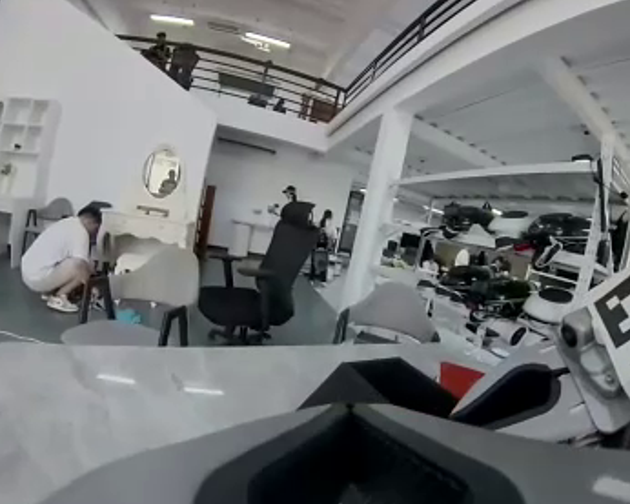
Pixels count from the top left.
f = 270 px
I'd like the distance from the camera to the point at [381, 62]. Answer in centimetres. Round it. about 383 centimetres
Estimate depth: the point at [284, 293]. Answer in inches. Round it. about 70 inches
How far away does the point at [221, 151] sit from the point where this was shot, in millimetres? about 5336 millimetres
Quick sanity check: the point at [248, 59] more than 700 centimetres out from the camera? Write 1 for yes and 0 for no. 0
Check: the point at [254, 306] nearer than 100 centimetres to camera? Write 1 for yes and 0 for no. 0
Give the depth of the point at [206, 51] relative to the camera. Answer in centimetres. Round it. about 442 centimetres
